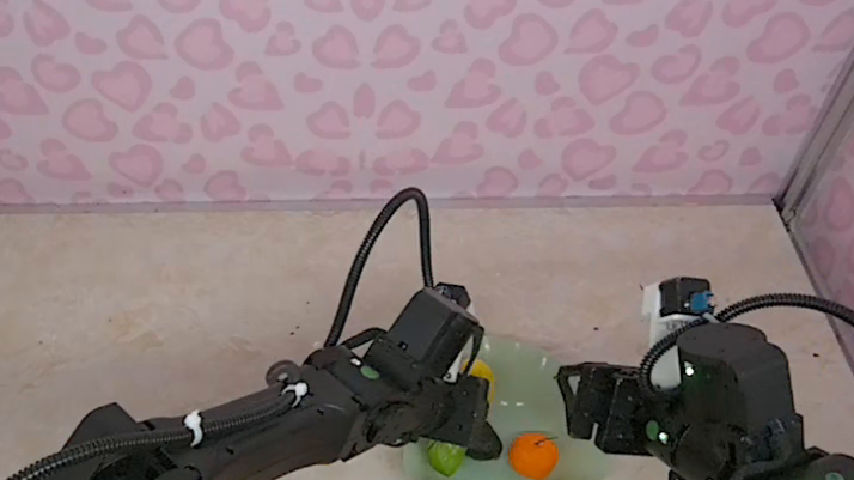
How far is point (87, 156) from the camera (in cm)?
120.6
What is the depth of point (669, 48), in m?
1.09
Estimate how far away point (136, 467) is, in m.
0.55
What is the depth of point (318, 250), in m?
1.20
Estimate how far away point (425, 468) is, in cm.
92.3
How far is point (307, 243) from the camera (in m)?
1.20
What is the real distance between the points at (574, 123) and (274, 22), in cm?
41.8
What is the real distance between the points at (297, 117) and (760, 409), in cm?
72.2
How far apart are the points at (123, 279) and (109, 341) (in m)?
0.10
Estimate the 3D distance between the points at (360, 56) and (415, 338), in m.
0.49
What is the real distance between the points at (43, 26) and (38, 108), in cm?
11.9
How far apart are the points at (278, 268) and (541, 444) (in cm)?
41.8
